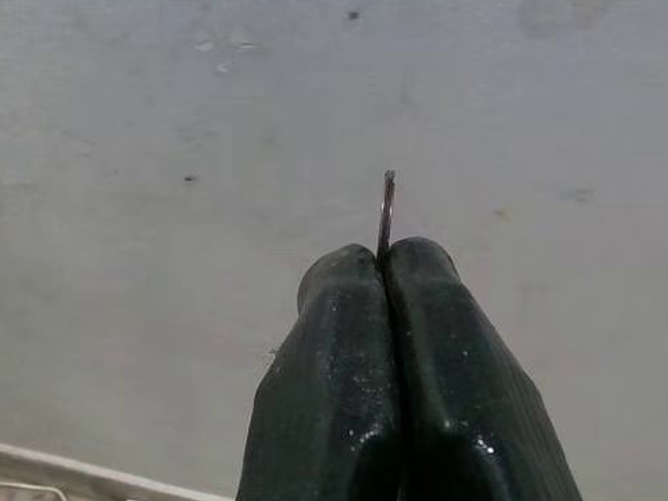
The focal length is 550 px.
### Depth reading at pixel (0, 323)? Give it in mm. Roughly is fine. Reply in plain English.
Relative to the camera, pixel (0, 323) sits at a depth of 874 millimeters.

### Estimate how far pixel (298, 57) lies from pixel (228, 43) in the physical scene. Give it in mm. Roughly is fine. Reply in plain English.
The vector from pixel (228, 43) to pixel (298, 57) has a length of 75 millimeters.

### pixel (298, 57) or pixel (56, 351) nearer to camera
Reply in plain English.
Between pixel (298, 57) and pixel (56, 351), the lens is nearest to pixel (298, 57).

### what is distance between pixel (0, 323) and pixel (648, 22)
Give it in mm. Roughly is fine. Reply in plain English.
The distance separating pixel (0, 323) and pixel (648, 22) is roughly 948 millimeters.

### how about pixel (648, 22), is it farther than 200 millimeters from the camera
Reply YES or NO.
YES

### Find the depth of pixel (221, 96). Give it in mm. Roughly is fine. Reply in plain English.
In this image, the depth of pixel (221, 96) is roughly 577 millimeters.

### Straight-line distance, pixel (56, 351) to pixel (369, 45)? Give it in mm. Roughly is fine. Reply in plain English.
The segment joining pixel (56, 351) and pixel (369, 45) has a length of 688 millimeters.

### From the camera, how far is pixel (228, 43)? Give it in mm. Roughly is fine. Reply in plain English.
Pixel (228, 43) sits 547 millimeters from the camera.

